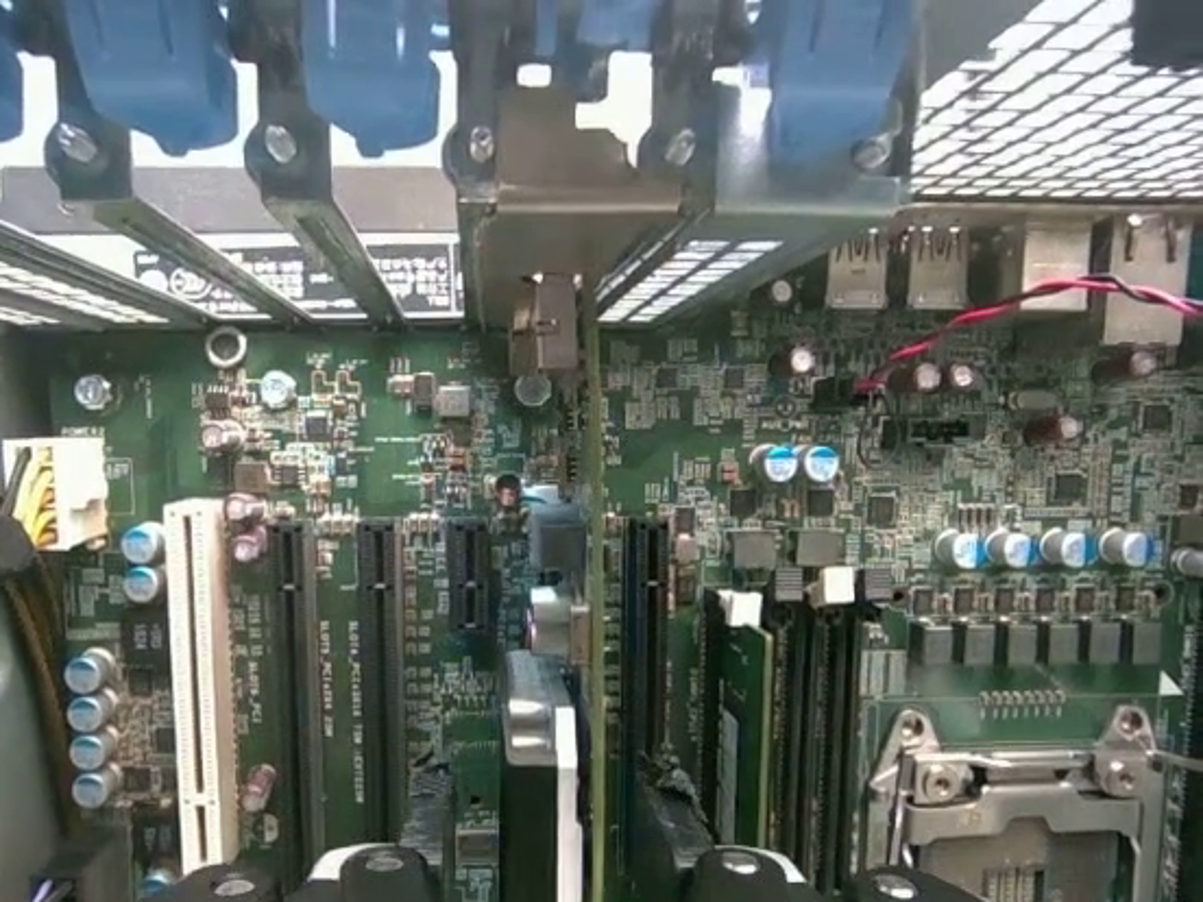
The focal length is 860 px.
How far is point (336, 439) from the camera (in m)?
0.198
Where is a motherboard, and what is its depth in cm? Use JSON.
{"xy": [356, 410], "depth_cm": 19.8}
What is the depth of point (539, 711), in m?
0.142
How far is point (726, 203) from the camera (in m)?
0.090
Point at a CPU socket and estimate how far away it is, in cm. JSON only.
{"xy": [1018, 811], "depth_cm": 20.8}
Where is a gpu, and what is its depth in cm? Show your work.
Position in the image: (543, 846)
Opposite edges: (500, 839), (582, 839)
Apparent span = 582 - 500 = 82 px
Actual span ≈ 1.3 cm
Distance from the camera = focal length * actual span / apparent span = 860 * 1.3 / 82 = 13.6 cm
